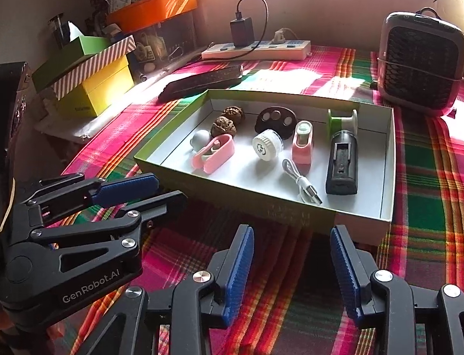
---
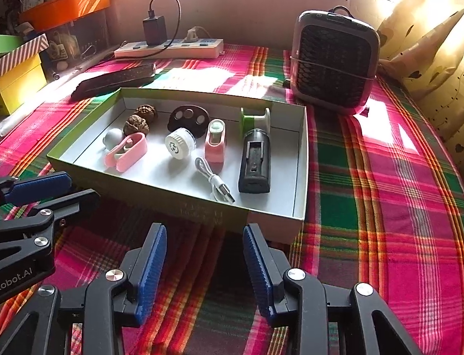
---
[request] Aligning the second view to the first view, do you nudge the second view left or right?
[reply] Right
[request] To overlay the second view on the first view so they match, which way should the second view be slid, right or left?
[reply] Right
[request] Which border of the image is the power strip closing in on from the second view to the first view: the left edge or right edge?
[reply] Right edge
